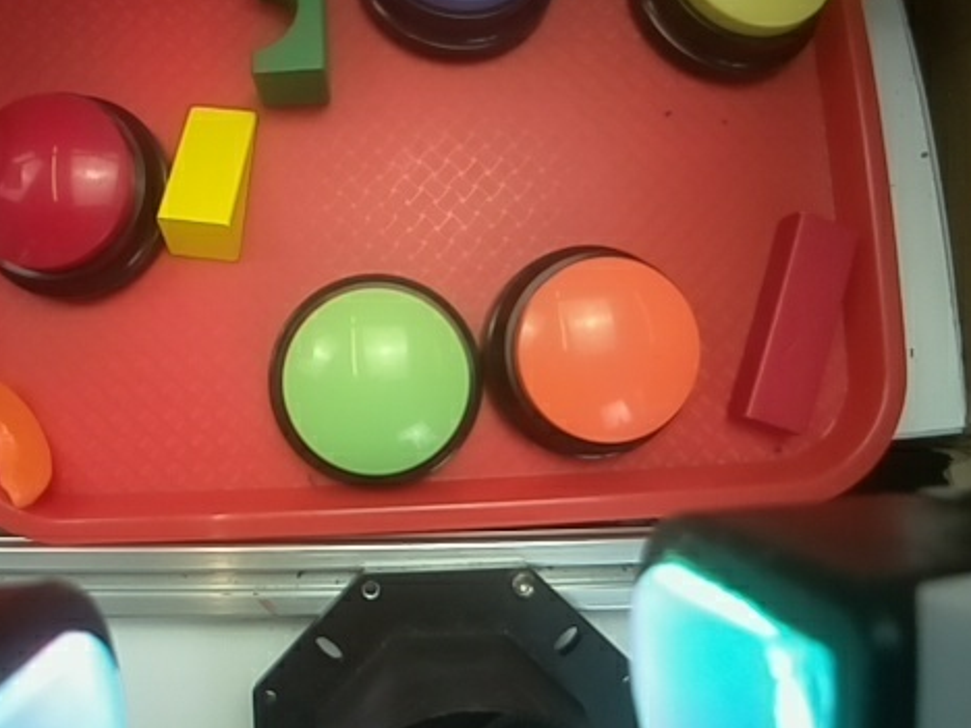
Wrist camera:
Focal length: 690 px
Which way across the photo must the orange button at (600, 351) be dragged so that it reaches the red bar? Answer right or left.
Right.
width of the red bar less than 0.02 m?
Nope.
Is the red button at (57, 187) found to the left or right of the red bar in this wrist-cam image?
Left.
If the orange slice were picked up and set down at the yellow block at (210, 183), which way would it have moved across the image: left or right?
Right.
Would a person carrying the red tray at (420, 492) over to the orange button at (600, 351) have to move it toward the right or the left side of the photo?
Right.
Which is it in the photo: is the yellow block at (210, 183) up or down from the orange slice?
Up.
